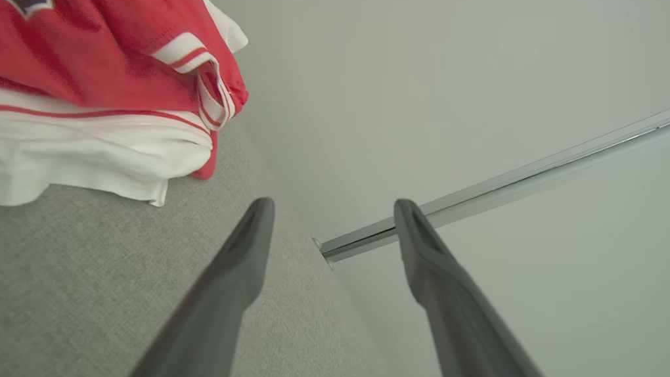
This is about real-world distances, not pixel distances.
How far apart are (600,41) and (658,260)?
0.540m

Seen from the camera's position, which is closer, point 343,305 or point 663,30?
point 343,305

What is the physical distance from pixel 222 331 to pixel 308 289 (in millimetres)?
323

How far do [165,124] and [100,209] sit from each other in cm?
6.6

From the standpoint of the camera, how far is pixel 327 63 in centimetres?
64.5

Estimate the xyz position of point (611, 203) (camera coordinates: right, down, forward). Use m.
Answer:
(0.611, 0.033, 0.674)

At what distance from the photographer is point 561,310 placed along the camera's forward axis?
794mm

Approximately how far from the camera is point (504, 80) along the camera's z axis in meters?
0.614

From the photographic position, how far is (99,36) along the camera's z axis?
0.156 m

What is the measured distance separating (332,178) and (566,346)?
0.782m

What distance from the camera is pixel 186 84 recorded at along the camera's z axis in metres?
0.232

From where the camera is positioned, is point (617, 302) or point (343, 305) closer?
point (343, 305)

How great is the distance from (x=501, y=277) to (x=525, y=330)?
7.32 inches

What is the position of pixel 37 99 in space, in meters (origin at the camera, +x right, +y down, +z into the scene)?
(-0.148, -0.044, 0.159)

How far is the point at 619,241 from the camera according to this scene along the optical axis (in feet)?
2.310

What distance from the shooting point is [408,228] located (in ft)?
0.296

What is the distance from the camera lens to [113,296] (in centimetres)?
17.7

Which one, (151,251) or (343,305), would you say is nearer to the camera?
(151,251)

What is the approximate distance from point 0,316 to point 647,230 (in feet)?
3.325

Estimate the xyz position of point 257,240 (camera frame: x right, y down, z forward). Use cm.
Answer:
(-2.1, 1.4, 8.8)

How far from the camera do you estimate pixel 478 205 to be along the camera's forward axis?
0.722m

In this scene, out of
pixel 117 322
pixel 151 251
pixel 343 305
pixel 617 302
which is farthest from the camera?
pixel 617 302

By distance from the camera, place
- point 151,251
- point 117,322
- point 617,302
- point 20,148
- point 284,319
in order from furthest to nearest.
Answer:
1. point 617,302
2. point 284,319
3. point 151,251
4. point 117,322
5. point 20,148
